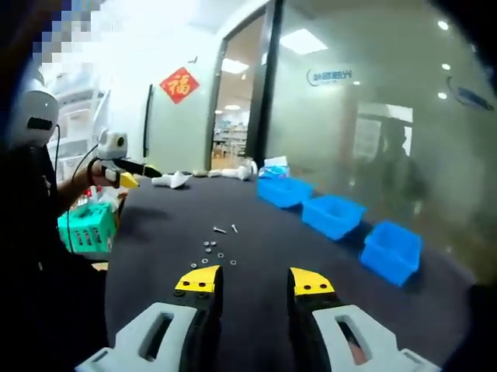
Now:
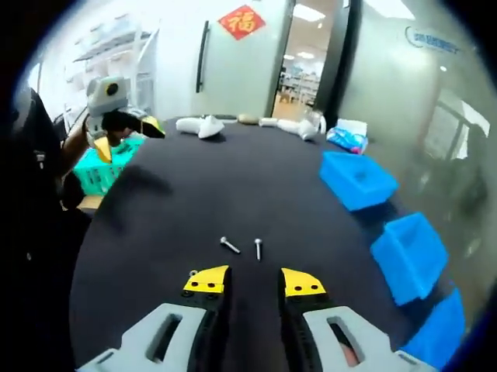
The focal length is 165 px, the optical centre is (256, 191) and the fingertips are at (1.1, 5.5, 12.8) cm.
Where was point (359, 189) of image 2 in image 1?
[288, 194]
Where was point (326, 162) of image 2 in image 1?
[260, 185]
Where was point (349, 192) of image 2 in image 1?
[278, 197]
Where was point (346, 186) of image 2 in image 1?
[278, 195]
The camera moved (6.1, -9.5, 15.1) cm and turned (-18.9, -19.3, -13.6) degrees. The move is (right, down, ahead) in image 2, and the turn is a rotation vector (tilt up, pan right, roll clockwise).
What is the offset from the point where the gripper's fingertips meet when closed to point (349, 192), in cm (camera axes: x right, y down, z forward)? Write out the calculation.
Same point in image 1: (278, 197)
Lens distortion: large, but it mostly cancels out here
Corrected for the turn = (278, 197) rotated by (18.9, 19.3, 13.6) degrees = (347, 152)
Disparity in y = 152 - 192 = -40 px
Pixels from centre = 152 - 191 = -39 px
Depth = (focal length · move down - pixels from centre · move ahead) / disparity = (165 · (-9.5) - (-39) · 15.1) / (-40) = (-1567.5 - (-588.9)) / (-40) = -978.6 / (-40) = 24.5 cm
Right of the camera ≈ 15.5 cm
Down from the camera ≈ 0.2 cm
Offset = (right, down, depth) - fingertips = (15.5, 0.2, 24.5) - (1.1, 5.5, 12.8) = (14.4, -5.3, 11.7) cm
Would the fingertips close on that exact spot? no
